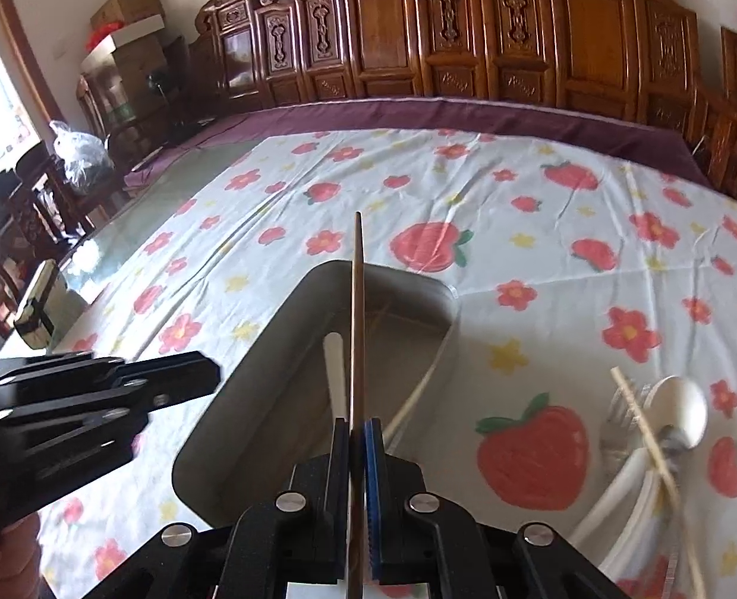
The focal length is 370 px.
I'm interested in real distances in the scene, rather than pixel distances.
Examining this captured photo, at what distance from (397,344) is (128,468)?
0.859ft

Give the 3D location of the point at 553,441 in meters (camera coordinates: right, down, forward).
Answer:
(0.124, 0.091, 0.208)

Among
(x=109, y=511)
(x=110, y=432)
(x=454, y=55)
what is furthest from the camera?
(x=454, y=55)

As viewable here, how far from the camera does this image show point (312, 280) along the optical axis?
28.5 centimetres

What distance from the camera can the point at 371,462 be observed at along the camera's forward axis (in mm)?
94

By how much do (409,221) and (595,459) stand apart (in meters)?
0.301

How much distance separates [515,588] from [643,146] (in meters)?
1.046

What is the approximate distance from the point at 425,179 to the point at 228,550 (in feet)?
1.530

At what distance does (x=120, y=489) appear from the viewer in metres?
0.233

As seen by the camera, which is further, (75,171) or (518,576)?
(75,171)

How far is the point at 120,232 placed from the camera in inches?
23.96

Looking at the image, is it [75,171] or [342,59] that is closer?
[342,59]

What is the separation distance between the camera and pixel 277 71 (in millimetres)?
1304

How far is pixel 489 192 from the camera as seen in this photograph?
0.415 meters

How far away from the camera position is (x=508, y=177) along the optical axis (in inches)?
17.14

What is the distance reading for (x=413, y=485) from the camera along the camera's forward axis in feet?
0.286

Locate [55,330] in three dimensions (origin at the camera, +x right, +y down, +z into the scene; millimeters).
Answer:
(-507, 33, 433)

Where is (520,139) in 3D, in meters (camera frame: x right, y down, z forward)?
(0.243, -0.263, 0.514)

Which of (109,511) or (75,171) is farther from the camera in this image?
(75,171)

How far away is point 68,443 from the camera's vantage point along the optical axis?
3.07 inches

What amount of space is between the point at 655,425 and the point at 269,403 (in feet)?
0.944

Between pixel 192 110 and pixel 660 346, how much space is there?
78.94 inches

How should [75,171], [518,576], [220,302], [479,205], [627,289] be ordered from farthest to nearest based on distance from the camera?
1. [75,171]
2. [479,205]
3. [220,302]
4. [627,289]
5. [518,576]
